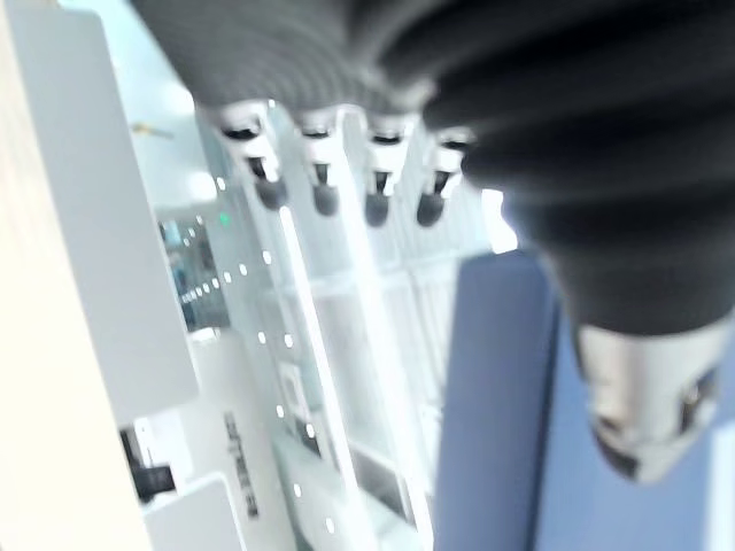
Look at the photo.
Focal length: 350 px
How far off is the surface at (488, 122) from the surface at (333, 184)?
(a) 15 millimeters
(b) 31 millimeters
(c) 66 millimeters
(d) 141 millimeters
=> (d) 141 millimeters
depth check: the surface at (16, 186) vs the surface at (471, 155), which is farther
(a) the surface at (471, 155)
(b) the surface at (16, 186)
=> (b) the surface at (16, 186)
Say the depth of the surface at (269, 93).
(a) 37 millimeters
(b) 71 millimeters
(c) 264 millimeters
(d) 137 millimeters
=> (b) 71 millimeters
Now find how far the surface at (471, 155) is from the surface at (15, 91).
(a) 431 millimeters
(b) 226 millimeters
(c) 118 millimeters
=> (a) 431 millimeters
how far the surface at (269, 93) from the surface at (16, 186)
(a) 303 millimeters
(b) 1145 millimeters
(c) 472 millimeters
(d) 735 millimeters
=> (a) 303 millimeters
Quick one: depth of the surface at (333, 184)?
(a) 187 millimeters
(b) 124 millimeters
=> (a) 187 millimeters
